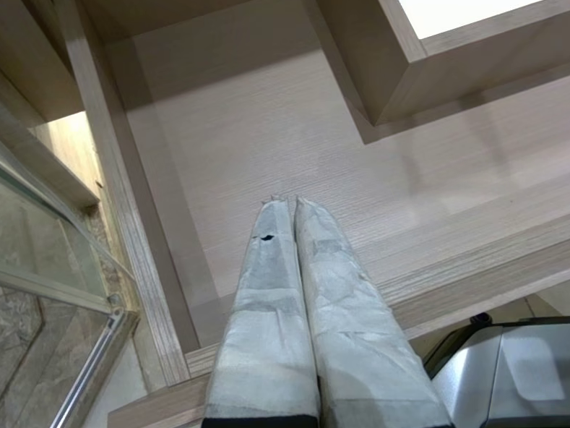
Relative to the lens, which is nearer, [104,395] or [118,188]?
[118,188]

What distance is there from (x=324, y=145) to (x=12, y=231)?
0.324m

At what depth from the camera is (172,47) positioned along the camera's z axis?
0.524 meters

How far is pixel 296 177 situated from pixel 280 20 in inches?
7.45

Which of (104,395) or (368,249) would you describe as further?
(104,395)

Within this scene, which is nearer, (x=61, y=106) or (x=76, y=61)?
(x=76, y=61)

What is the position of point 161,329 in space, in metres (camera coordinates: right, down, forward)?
(-0.086, 0.081, 0.313)

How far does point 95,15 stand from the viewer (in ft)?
1.550

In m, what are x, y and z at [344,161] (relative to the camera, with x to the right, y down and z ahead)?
(0.063, -0.055, 0.506)

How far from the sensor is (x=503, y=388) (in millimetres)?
464

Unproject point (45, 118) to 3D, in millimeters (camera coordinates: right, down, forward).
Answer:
(-286, -114, 539)

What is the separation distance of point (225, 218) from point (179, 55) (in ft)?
0.646

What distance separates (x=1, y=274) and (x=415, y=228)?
390 mm

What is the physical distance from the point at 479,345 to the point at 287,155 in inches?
10.83

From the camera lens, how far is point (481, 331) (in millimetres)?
477

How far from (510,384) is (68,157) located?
571 mm

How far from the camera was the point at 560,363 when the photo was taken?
0.472 m

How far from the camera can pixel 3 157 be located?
0.454m

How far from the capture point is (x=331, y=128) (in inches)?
20.27

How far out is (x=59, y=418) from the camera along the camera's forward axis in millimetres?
606

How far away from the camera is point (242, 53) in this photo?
1.738ft

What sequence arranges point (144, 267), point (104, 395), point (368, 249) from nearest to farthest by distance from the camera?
1. point (144, 267)
2. point (368, 249)
3. point (104, 395)

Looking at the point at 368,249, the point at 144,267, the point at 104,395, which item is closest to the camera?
the point at 144,267
